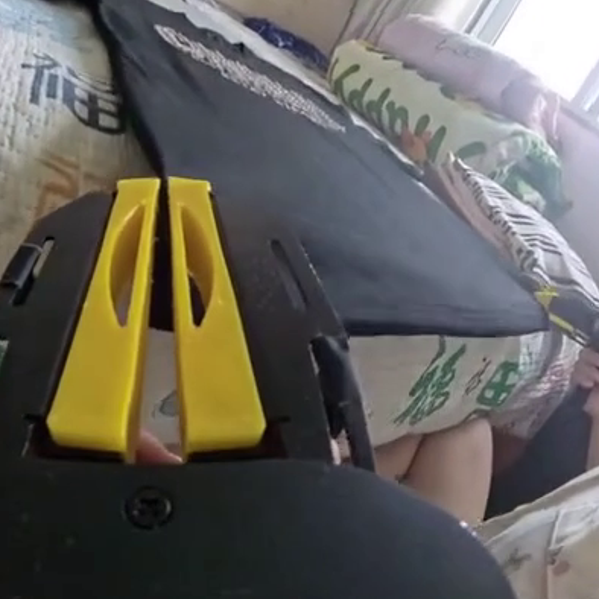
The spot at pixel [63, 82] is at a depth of 42 centimeters.
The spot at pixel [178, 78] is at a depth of 66 centimeters.
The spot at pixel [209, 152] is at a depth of 50 centimeters.
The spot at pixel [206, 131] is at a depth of 55 centimeters.
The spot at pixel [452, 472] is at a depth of 114 centimeters.
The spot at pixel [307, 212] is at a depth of 57 centimeters.
